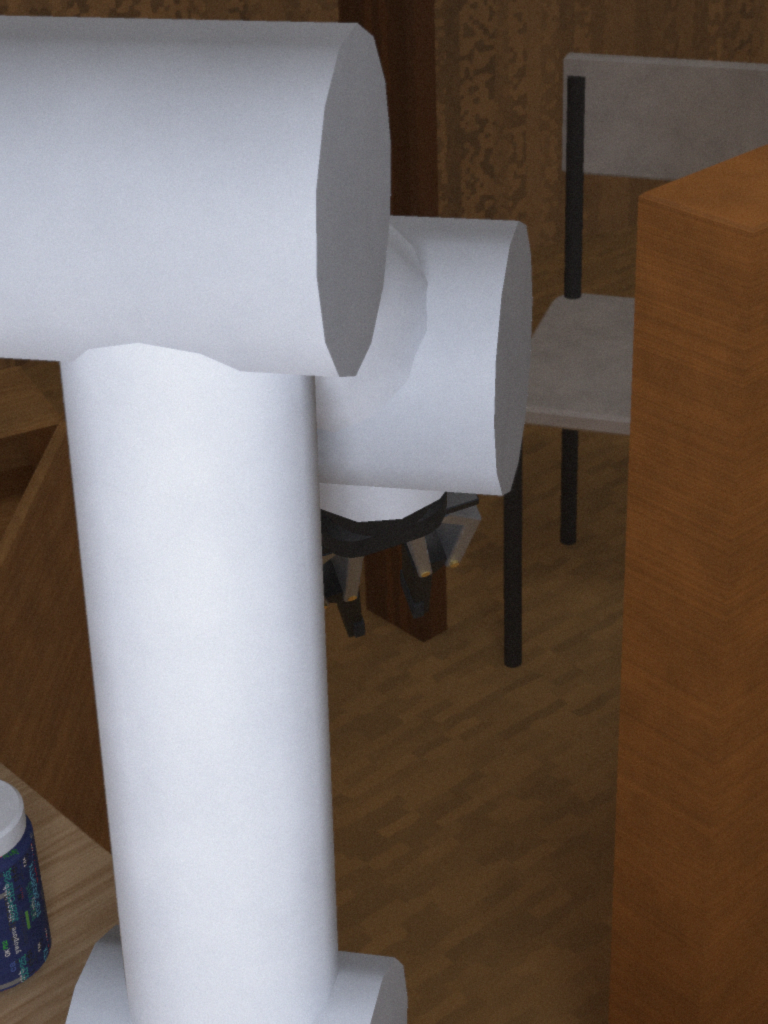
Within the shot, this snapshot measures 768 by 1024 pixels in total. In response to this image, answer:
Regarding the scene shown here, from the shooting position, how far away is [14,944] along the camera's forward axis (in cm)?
97.5

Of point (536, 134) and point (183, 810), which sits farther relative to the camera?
point (536, 134)

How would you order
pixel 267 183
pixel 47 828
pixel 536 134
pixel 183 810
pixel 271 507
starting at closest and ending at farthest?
1. pixel 267 183
2. pixel 271 507
3. pixel 183 810
4. pixel 47 828
5. pixel 536 134

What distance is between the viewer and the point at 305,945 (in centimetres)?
66.2

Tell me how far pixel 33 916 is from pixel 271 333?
547 millimetres

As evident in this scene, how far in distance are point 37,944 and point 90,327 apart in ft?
1.782

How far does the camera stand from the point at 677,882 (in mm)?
1904

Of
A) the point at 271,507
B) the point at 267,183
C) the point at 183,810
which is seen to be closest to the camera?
the point at 267,183

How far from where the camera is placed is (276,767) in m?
0.619

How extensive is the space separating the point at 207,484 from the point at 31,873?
47.2cm

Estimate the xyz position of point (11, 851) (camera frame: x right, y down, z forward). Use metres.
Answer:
(-0.193, 0.176, 0.957)

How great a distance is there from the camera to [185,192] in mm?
511

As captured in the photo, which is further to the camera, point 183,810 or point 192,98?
point 183,810

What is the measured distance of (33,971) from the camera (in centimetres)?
99.3

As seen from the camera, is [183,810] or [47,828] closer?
[183,810]

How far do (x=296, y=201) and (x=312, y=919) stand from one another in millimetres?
278

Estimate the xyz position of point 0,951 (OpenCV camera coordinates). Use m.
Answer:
(-0.201, 0.231, 0.971)

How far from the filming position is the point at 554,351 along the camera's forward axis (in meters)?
2.793

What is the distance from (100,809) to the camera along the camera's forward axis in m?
2.319

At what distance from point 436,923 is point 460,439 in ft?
5.936

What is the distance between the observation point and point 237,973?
649mm

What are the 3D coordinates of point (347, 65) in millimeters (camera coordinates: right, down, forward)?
(-10, -128, 530)

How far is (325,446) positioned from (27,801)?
527mm
